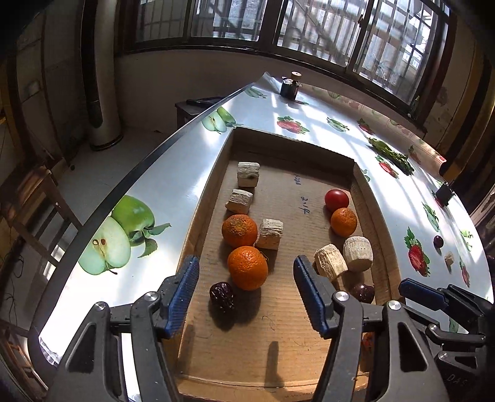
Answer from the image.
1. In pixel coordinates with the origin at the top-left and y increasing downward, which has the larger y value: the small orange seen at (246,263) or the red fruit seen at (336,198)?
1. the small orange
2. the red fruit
1
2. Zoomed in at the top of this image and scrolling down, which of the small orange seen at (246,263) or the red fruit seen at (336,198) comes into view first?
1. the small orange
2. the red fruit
2
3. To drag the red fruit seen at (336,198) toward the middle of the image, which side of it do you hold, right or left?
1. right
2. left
2
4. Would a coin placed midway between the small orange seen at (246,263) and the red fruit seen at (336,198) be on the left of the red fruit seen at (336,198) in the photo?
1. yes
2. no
1
